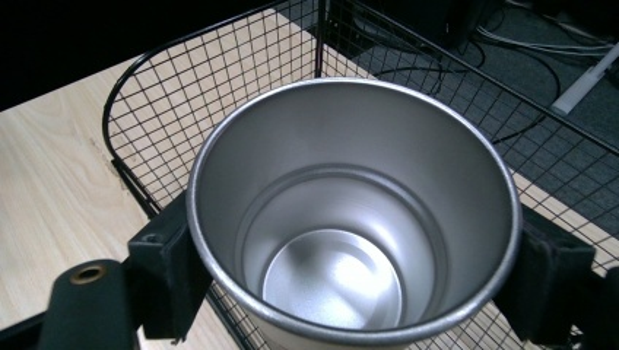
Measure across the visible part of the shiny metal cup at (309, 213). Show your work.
True size ≈ 6.7 cm
Edge pixels: (189, 213), (518, 213)
Size in the image = 518 - 189 = 329 px
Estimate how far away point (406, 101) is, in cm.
8.5
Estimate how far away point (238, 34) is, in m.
0.492
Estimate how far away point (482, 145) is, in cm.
7.5
